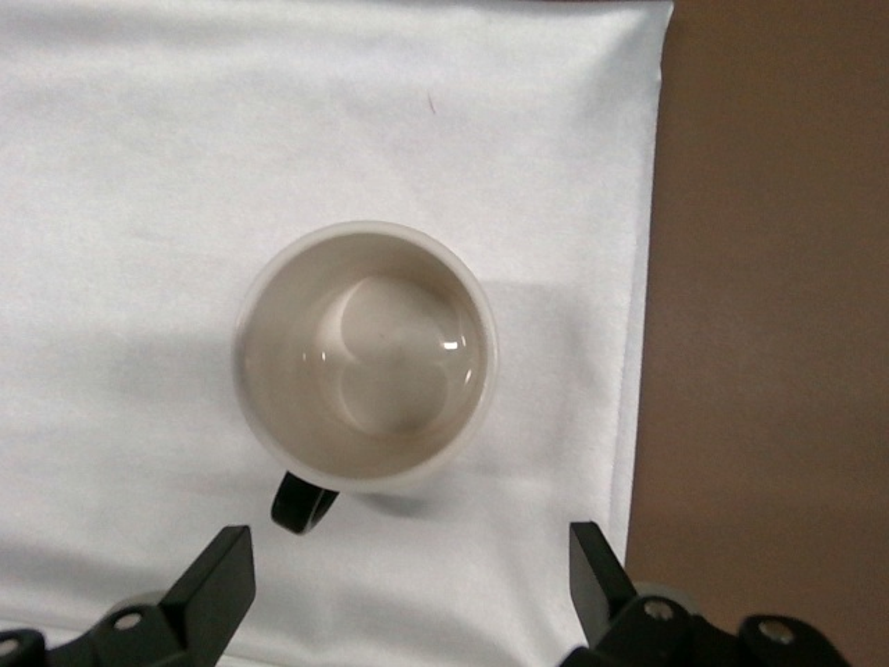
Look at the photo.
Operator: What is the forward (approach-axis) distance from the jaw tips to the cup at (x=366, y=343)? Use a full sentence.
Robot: The gripper's remaining advance to be level with the cup at (x=366, y=343) is 116 millimeters.
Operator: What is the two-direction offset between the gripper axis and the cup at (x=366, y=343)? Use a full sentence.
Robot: It's 30 millimeters left and 42 millimeters up in the gripper's frame.
